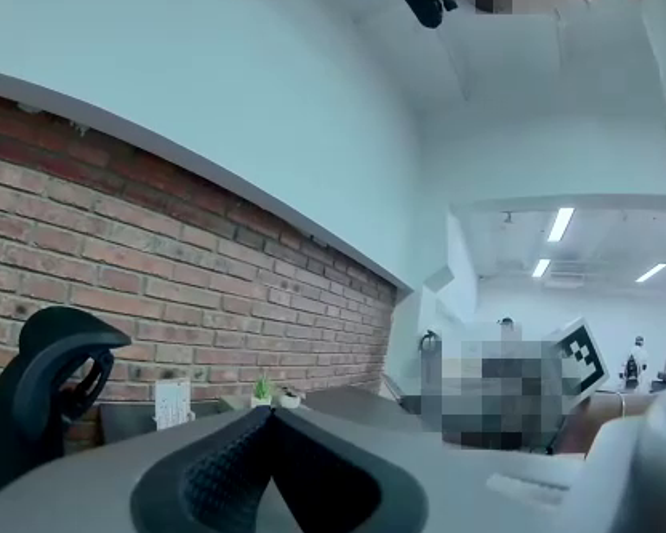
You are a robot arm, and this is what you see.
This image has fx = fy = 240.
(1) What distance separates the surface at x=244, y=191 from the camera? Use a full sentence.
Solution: The distance between the lens and the surface at x=244, y=191 is 66.6 cm.
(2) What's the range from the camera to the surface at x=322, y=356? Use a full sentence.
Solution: Relative to the camera, the surface at x=322, y=356 sits at a depth of 108.8 cm.
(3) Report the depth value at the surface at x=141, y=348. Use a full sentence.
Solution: The surface at x=141, y=348 lies at roughly 46.7 cm from the camera.
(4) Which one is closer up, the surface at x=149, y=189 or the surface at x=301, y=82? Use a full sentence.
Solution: When the surface at x=149, y=189 and the surface at x=301, y=82 are compared by distance to the camera, the closer is the surface at x=149, y=189.
